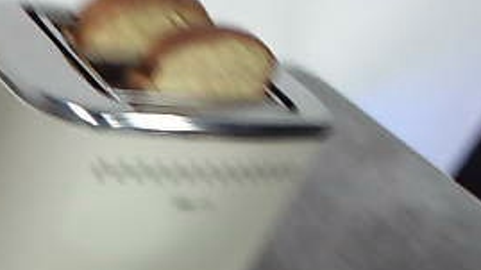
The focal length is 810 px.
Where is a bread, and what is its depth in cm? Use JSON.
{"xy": [122, 24], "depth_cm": 49.1}
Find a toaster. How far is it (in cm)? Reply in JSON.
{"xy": [74, 201], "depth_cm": 45.3}
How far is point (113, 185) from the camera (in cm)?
45.6
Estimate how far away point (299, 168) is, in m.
0.539
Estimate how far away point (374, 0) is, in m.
1.299
